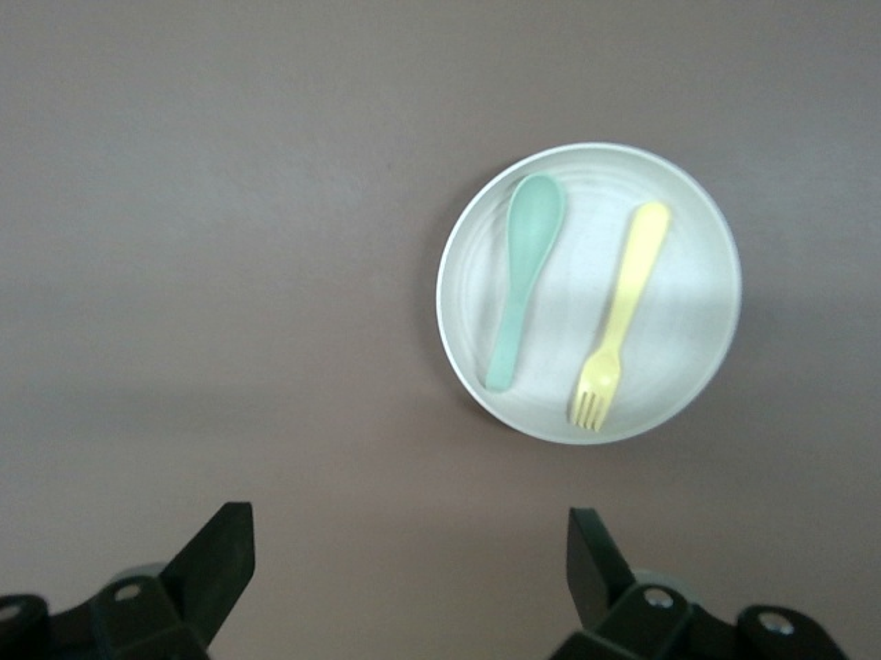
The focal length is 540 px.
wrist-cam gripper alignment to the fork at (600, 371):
0.120 meters to the right, then 0.018 meters up.
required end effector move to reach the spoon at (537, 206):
0.071 meters to the right, then 0.131 meters up, then 0.202 meters forward.
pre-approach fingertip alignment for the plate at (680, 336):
0.178 meters to the right, then 0.043 meters up.
